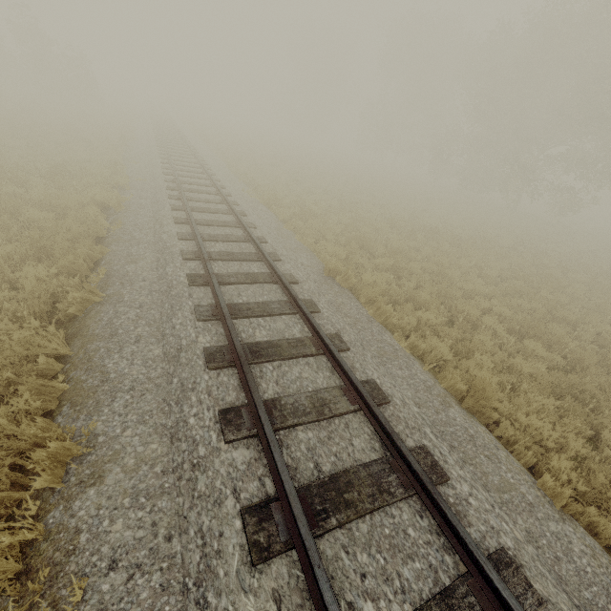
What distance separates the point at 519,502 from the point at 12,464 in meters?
6.19

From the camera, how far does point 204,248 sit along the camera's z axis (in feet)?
24.4

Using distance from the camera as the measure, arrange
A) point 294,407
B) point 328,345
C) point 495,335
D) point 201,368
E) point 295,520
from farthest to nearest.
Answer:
point 495,335 > point 328,345 > point 201,368 > point 294,407 > point 295,520

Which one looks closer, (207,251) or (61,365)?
(61,365)

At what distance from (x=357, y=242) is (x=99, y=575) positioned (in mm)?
10906

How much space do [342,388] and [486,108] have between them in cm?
3310

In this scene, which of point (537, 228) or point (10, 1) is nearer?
point (537, 228)

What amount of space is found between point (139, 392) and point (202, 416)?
3.27 ft

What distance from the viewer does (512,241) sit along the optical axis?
17.9 meters

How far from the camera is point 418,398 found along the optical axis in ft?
16.8

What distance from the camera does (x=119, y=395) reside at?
4.02m

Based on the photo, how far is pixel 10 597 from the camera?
2.54 m

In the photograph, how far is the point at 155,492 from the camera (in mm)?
3160

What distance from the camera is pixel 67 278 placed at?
6.50 m

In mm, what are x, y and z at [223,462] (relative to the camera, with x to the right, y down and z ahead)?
(-911, 1752, 3408)

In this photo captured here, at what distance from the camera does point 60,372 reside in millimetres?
4547

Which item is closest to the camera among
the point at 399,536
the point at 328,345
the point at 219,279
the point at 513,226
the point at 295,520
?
the point at 295,520

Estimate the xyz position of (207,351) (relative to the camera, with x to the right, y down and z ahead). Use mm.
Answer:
(-1518, 718, 4738)

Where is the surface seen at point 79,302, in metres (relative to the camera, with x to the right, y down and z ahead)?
(-4.13, -0.06, 5.58)

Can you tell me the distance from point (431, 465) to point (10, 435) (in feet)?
16.7

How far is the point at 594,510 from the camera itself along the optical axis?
429 centimetres

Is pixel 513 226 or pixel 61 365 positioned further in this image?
pixel 513 226
